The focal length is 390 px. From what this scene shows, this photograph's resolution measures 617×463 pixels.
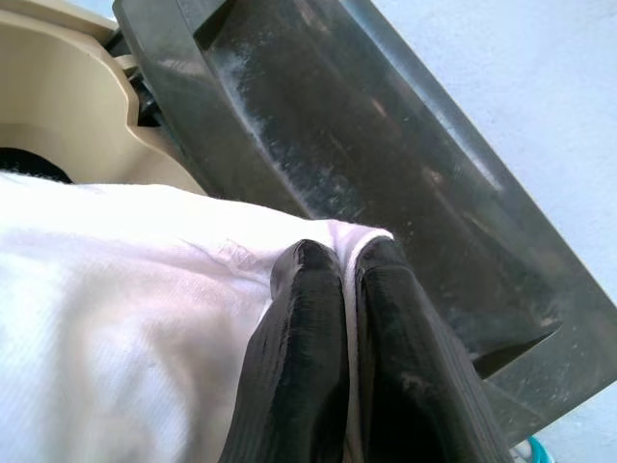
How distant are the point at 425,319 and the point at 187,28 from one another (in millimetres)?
274

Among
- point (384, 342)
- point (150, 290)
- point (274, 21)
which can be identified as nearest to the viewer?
point (384, 342)

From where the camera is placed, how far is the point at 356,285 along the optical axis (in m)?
0.078

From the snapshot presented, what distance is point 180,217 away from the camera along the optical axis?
0.103m

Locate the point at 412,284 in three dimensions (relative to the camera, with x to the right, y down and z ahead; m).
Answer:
(0.019, 0.011, 0.071)

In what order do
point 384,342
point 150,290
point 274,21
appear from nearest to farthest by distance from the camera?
point 384,342, point 150,290, point 274,21

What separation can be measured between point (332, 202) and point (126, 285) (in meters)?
0.209

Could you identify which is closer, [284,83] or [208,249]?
[208,249]

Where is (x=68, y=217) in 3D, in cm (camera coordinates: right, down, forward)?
(-5.7, -0.2, 9.3)

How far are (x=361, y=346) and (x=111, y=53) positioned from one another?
0.295 meters

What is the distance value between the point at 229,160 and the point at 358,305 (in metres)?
0.220

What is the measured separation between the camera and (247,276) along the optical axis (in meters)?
0.098

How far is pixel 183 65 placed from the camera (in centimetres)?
27.1

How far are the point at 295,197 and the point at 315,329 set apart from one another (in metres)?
0.223

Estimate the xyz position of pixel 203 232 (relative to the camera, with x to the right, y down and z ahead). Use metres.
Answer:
(-0.027, 0.002, 0.100)

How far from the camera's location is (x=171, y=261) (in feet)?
0.310

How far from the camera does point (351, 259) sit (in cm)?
8.6

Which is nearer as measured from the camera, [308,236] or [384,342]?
[384,342]

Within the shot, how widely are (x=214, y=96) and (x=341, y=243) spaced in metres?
0.215

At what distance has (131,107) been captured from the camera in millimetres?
276

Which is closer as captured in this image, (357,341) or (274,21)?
(357,341)

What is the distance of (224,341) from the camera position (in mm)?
90

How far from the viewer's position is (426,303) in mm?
67
